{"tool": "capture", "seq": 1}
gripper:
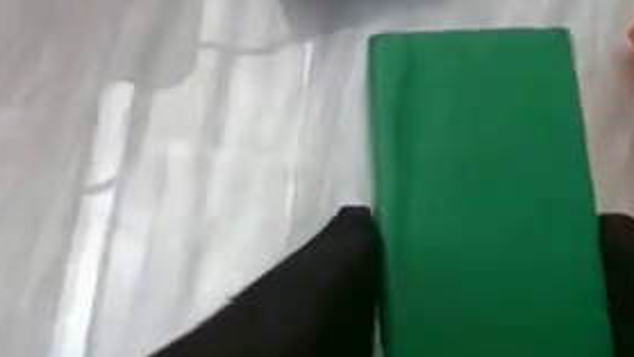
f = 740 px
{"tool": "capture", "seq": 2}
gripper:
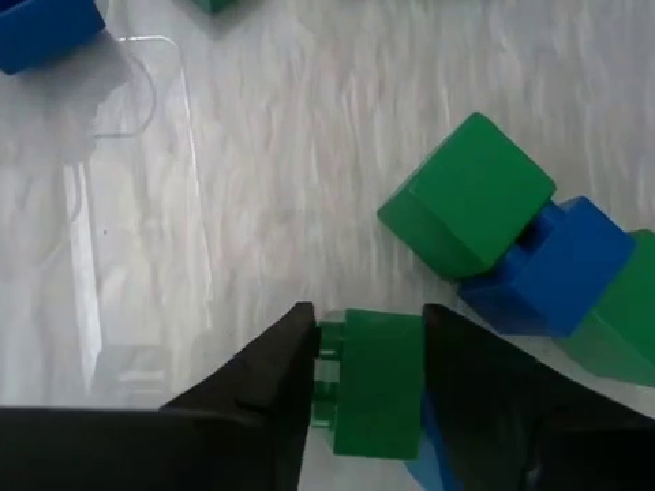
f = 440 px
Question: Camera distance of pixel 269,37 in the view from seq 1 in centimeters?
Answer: 11.9

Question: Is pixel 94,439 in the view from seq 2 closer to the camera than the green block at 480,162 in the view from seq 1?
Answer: Yes.

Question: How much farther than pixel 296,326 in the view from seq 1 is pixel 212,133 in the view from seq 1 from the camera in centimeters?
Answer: 4.3

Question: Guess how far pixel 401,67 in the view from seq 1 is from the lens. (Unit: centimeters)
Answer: 9.9

